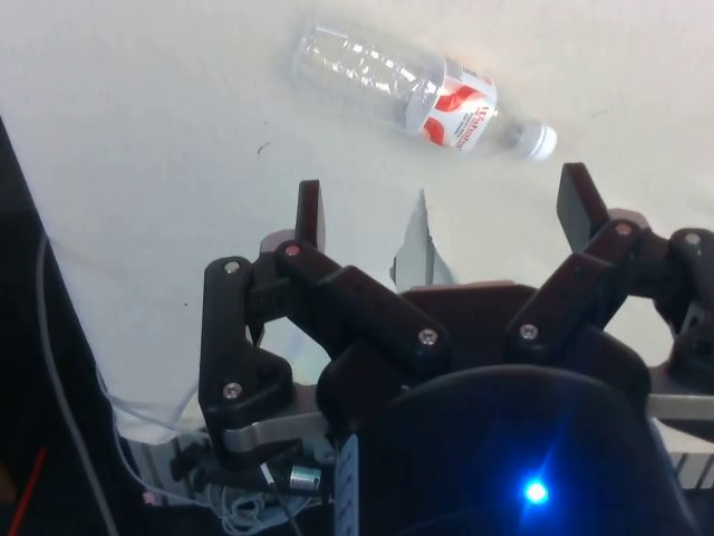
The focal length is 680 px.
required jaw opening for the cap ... 0.029 m
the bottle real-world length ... 0.228 m
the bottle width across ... 0.063 m
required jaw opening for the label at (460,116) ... 0.046 m
